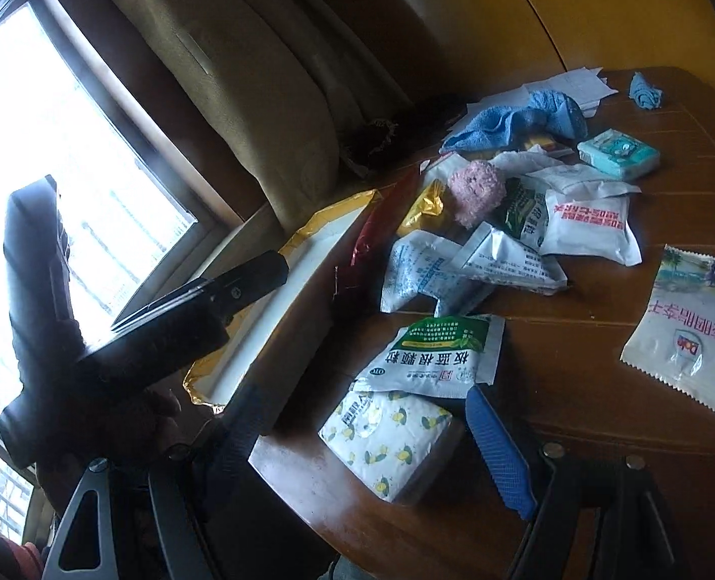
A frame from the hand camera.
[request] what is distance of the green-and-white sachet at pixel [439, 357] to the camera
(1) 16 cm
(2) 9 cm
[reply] (1) 16 cm
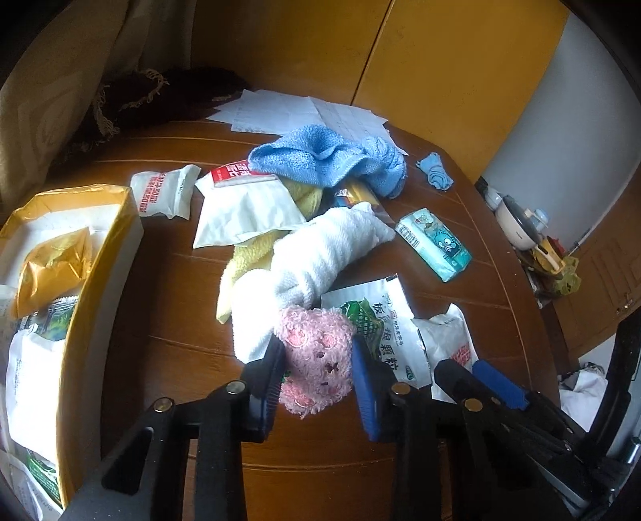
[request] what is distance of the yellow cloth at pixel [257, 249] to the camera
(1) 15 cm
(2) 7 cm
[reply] (1) 15 cm
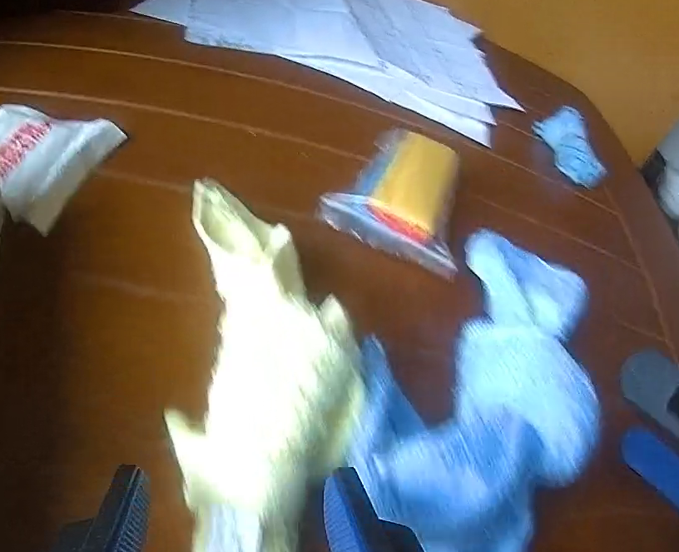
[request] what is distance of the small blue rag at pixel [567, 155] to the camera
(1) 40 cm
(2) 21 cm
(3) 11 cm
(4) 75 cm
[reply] (1) 40 cm
